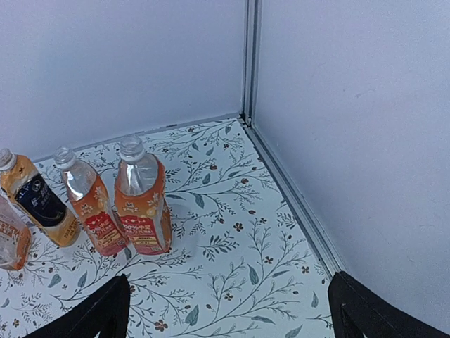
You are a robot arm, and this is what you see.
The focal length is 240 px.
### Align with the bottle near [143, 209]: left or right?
left

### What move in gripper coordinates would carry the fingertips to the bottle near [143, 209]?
left: 3.9 inches, down: 2.8 inches and forward: 6.4 inches

